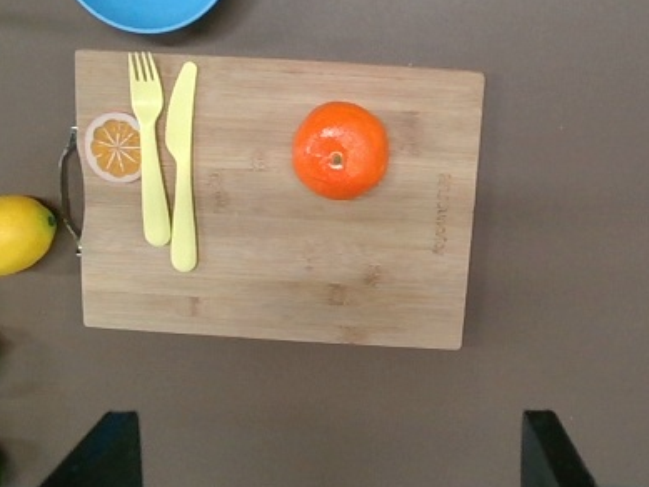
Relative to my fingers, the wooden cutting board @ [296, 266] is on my left.
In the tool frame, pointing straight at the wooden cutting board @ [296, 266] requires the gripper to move down.
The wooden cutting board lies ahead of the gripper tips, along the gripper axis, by 382 mm.
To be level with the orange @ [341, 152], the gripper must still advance 310 mm.
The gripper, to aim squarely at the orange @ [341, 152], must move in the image up.
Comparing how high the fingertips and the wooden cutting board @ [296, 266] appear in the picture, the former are lower.
